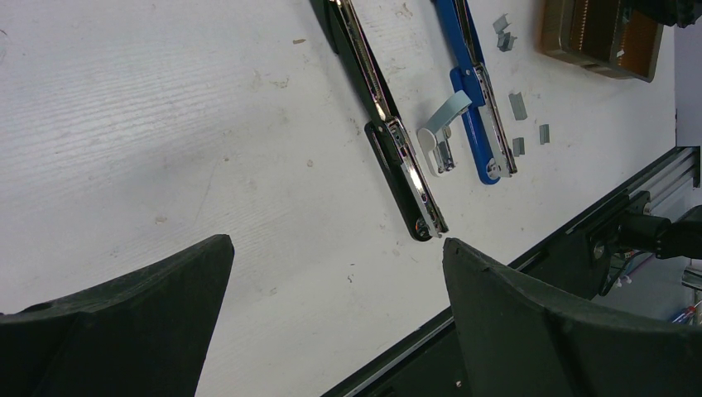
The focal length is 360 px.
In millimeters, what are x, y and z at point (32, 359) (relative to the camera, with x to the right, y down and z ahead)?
(-51, 25, 57)

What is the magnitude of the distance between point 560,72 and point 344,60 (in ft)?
1.143

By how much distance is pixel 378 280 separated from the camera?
40.1 cm

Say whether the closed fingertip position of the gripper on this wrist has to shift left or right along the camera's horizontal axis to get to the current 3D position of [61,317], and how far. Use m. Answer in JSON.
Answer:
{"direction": "left", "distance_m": 0.047}

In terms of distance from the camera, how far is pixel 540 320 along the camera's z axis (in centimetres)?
7.3

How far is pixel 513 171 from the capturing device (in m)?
0.436

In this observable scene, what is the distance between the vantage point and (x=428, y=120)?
375 millimetres

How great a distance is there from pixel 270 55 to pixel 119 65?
0.379 feet

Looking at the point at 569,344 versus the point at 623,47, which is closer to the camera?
the point at 569,344

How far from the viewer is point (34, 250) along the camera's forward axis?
0.827ft

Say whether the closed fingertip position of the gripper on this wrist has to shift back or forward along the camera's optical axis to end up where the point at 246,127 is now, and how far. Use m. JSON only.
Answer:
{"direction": "forward", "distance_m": 0.160}

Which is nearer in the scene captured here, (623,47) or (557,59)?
(557,59)

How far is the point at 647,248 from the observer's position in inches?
22.91

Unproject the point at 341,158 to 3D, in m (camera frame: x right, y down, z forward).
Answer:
(-0.007, -0.044, 0.358)

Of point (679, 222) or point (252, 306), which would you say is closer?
point (252, 306)

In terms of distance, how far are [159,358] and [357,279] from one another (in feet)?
0.993

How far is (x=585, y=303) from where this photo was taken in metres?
0.083

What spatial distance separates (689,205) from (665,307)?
0.757ft

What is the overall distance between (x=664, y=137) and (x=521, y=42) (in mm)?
452

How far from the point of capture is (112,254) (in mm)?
275

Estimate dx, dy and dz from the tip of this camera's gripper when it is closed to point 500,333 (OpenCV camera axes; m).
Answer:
(0.045, 0.017, -0.057)

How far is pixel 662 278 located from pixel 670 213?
139mm

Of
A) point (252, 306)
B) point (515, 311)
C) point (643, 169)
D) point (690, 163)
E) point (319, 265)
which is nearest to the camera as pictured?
point (515, 311)

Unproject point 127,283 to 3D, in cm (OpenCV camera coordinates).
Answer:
(-5.7, 2.1, 9.2)

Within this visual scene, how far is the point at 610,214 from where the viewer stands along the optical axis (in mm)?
601

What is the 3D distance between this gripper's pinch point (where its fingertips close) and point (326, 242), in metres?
0.216

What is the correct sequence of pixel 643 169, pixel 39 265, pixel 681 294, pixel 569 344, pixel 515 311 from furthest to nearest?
pixel 681 294
pixel 643 169
pixel 39 265
pixel 515 311
pixel 569 344
